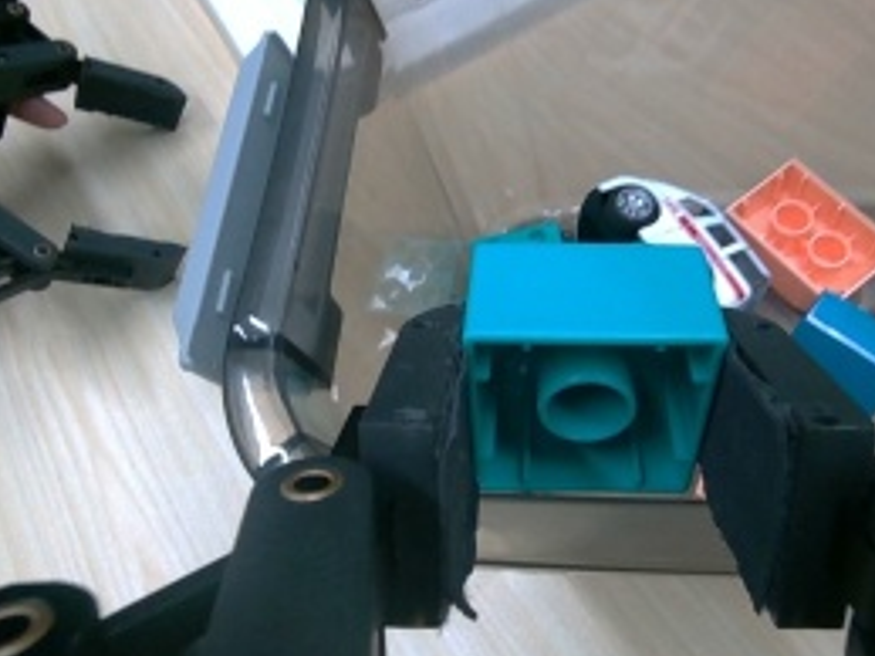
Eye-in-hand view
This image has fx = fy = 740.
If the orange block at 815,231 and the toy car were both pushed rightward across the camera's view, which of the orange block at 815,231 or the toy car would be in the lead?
The orange block

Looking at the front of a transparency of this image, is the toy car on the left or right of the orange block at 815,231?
Left

